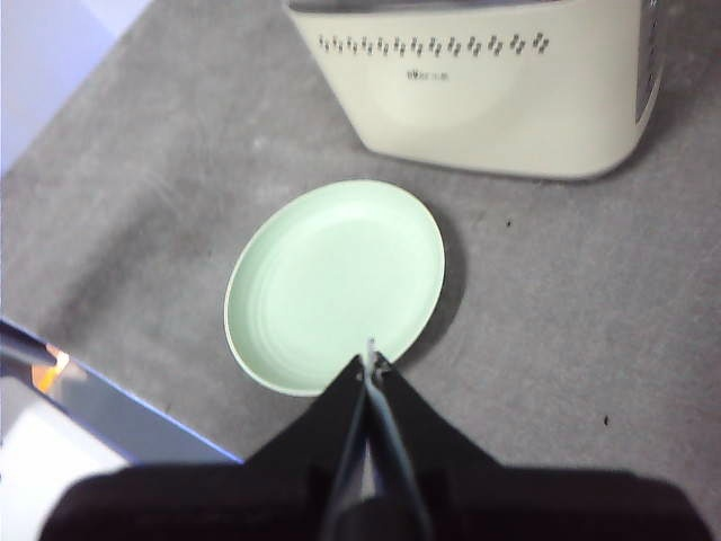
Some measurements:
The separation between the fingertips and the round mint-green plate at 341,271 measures 12.2 inches.
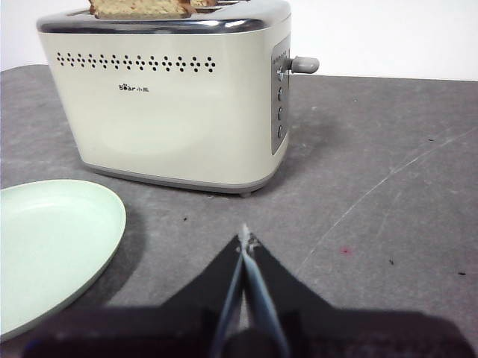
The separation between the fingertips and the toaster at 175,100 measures 8.4 inches.
